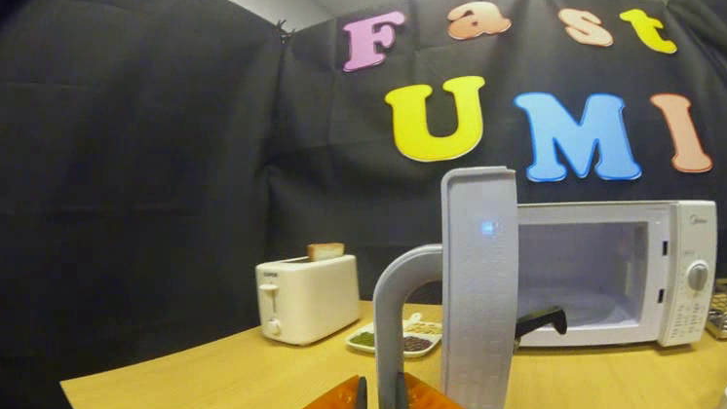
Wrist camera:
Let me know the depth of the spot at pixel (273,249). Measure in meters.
About 1.020 meters.
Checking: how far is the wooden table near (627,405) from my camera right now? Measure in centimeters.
About 17.4 centimeters.
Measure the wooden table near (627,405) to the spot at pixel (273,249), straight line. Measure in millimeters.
About 1024 millimeters.
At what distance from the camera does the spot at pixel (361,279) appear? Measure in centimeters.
About 91.2 centimeters.
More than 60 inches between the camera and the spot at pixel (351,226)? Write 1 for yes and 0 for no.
0
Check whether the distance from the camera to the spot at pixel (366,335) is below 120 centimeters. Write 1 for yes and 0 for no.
1
